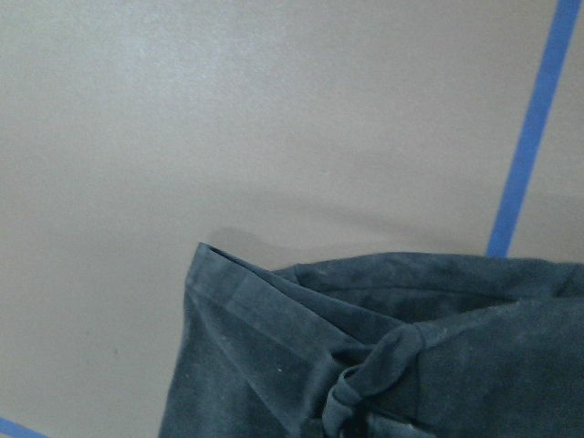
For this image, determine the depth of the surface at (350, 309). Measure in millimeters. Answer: 204 millimeters
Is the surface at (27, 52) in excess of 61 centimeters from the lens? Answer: no
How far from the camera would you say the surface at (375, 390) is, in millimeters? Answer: 181 millimeters
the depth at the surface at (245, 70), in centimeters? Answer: 22.7 centimeters
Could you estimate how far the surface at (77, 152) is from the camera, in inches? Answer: 9.9 inches
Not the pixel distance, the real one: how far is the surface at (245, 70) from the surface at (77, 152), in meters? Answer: 0.114 meters
